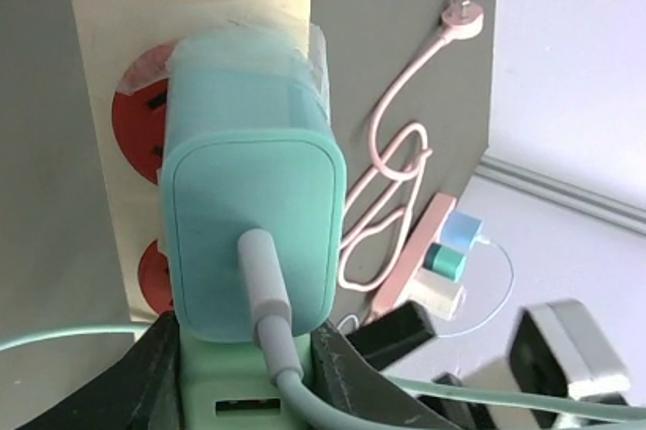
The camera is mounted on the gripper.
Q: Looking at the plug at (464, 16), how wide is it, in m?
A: 0.043m
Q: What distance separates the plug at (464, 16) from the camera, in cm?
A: 55.5cm
